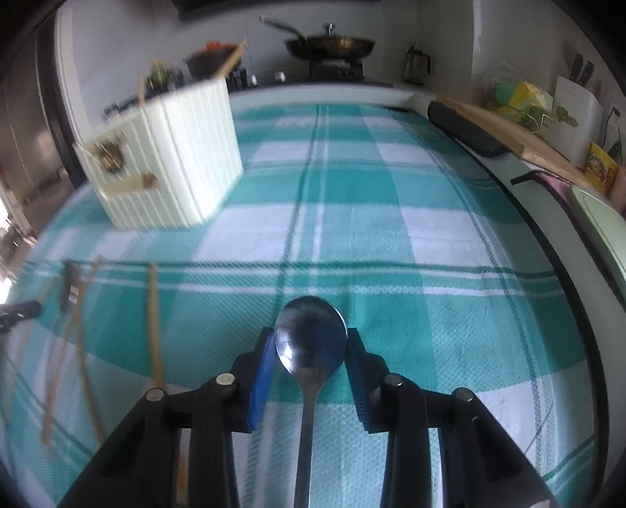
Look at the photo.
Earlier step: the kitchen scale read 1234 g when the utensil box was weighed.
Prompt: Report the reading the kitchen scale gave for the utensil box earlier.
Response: 1234 g

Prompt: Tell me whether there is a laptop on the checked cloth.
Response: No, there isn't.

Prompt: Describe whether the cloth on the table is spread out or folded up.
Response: The cloth is spread out over the table.

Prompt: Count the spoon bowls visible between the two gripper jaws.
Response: One

Prompt: How far back from the spot seen at 311,336 is the holder seen at 172,156 along the optical axis in mm? Tell me briefly.
Response: 51 mm.

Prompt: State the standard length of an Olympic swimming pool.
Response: 50 metres

Prompt: Range to the spot seen at 466,129 in mm? Tell me briefly.
Response: It's roughly 279 mm from the lens.

